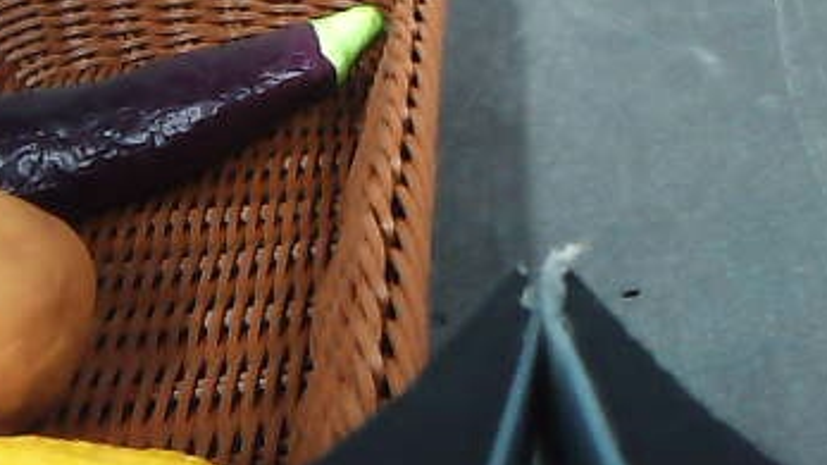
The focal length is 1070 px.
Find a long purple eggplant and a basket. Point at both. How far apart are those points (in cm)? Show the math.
Long purple eggplant: pixel (77, 149), depth ≈ 29.3 cm
Basket: pixel (263, 289), depth ≈ 28.9 cm
Offset across the image ≈ 6.4 cm
Depth offset = 29.3 - 28.9 = 0.4 cm
Total distance = √(offset across the image² + depth offset²) = √(6.4² + 0.4²) = 6.4 cm
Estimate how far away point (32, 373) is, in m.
0.225
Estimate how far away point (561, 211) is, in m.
0.323
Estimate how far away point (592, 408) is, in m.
0.093
